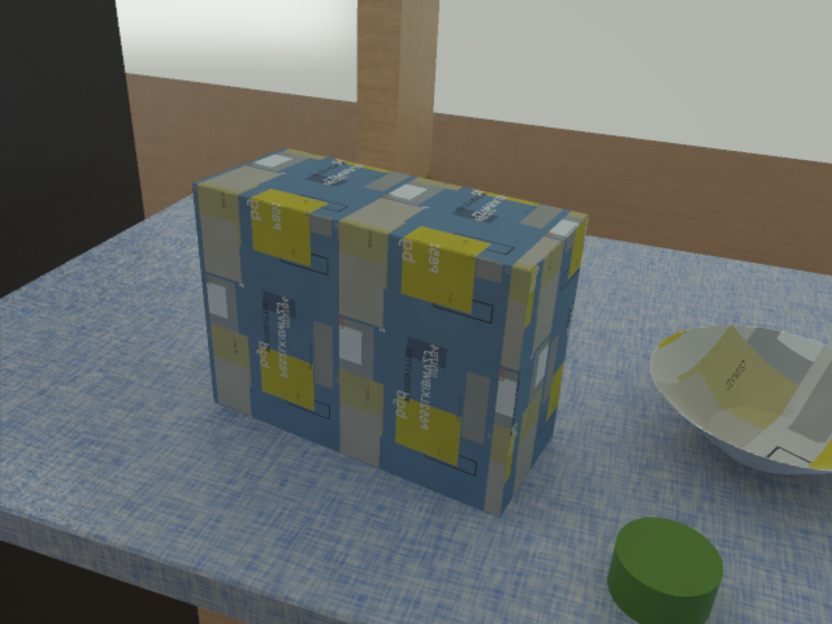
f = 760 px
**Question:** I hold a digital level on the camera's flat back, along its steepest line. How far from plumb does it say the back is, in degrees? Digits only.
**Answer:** 29

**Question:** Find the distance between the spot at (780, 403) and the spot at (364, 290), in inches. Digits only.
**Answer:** 13.0

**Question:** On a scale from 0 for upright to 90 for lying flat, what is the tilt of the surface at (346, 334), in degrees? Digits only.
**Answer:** 0

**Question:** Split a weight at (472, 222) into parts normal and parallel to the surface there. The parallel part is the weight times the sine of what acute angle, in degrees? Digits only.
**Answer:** 0

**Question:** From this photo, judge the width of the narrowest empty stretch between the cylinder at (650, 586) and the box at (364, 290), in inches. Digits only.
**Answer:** 2.7

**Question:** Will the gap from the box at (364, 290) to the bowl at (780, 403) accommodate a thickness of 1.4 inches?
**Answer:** Yes.

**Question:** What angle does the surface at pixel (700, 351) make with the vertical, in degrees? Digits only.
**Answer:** 48

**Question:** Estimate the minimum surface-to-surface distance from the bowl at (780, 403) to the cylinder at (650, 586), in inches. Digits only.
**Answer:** 2.5

